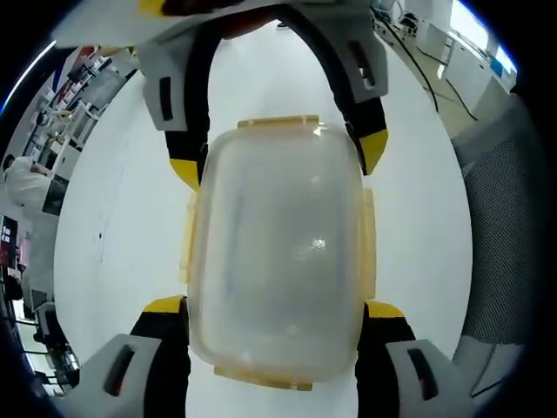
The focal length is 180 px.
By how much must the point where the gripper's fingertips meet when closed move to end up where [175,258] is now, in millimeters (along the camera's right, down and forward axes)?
(-115, -1, 65)

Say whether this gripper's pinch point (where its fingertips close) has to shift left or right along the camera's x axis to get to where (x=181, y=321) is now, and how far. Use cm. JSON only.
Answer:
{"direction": "left", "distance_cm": 4.4}

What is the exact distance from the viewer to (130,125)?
0.317 metres

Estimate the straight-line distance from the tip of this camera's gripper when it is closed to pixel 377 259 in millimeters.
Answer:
102

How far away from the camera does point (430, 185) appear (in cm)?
15.8

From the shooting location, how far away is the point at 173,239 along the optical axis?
0.196 m

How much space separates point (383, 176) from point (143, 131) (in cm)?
43.6

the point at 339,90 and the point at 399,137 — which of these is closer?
the point at 339,90

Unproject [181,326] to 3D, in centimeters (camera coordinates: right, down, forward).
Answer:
(-4.6, 5.4, 7.0)

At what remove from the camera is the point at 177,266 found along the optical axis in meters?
0.186

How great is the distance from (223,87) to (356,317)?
0.370 metres

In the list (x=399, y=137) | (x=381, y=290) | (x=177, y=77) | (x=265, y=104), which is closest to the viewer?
(x=177, y=77)

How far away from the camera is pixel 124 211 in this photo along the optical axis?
23.2cm

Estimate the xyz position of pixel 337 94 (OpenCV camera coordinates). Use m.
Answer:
(0.032, -0.063, 0.077)

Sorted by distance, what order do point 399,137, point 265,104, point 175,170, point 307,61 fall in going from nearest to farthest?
point 175,170 → point 399,137 → point 265,104 → point 307,61

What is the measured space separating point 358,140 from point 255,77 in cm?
27.3

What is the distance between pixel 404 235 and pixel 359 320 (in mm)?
117

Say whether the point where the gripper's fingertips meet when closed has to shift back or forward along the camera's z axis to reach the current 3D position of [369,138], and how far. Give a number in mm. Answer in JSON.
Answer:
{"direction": "back", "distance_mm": 34}

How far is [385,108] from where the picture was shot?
19.7 cm

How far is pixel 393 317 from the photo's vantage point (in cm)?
6.8

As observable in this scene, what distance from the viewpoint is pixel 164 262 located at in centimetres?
19.0

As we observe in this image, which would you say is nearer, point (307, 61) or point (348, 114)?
point (348, 114)

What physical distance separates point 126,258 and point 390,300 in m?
0.342

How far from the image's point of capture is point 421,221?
0.495ft

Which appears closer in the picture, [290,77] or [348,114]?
[348,114]

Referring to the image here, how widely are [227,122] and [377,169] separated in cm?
20.6

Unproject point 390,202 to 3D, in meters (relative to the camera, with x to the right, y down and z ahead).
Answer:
(0.117, -0.014, 0.163)
